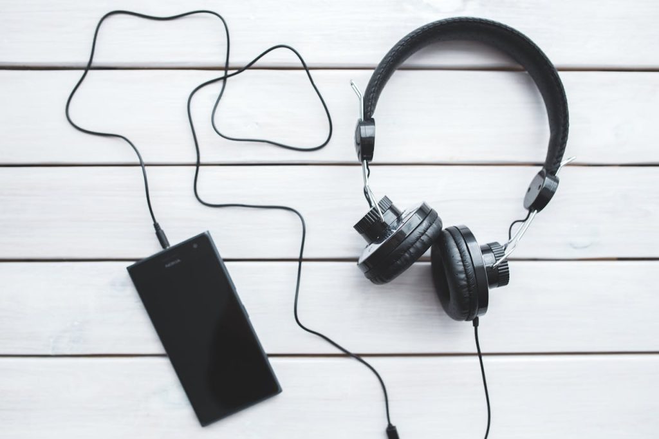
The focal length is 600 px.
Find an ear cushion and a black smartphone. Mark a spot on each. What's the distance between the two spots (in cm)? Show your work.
Ear cushion: pixel (455, 275), depth ≈ 42.9 cm
Black smartphone: pixel (204, 328), depth ≈ 47.8 cm
Offset in the image plane ≈ 19.4 cm
Depth offset = 47.8 - 42.9 = 4.9 cm
Straight-line distance = √(offset in the image plane² + depth offset²) = √(19.4² + 4.9²) = 20.0 cm
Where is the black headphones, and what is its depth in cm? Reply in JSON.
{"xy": [421, 220], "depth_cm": 42.7}
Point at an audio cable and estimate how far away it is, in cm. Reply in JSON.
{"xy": [223, 79], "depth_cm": 48.7}
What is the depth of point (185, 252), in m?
0.472
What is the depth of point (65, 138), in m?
0.488
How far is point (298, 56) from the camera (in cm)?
48.7
